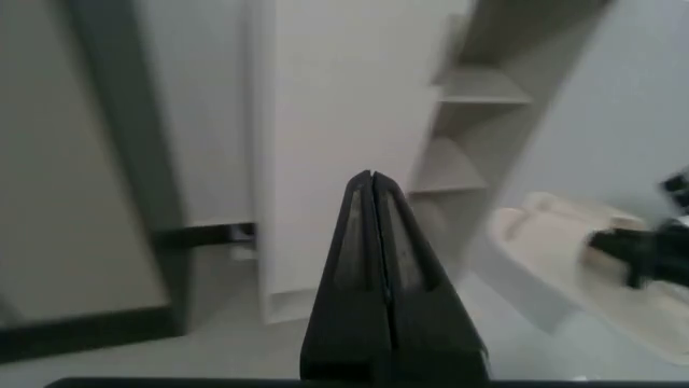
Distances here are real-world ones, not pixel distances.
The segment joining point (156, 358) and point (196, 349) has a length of 8 cm.
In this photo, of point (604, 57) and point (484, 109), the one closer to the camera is point (604, 57).
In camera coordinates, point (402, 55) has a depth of 44 cm.
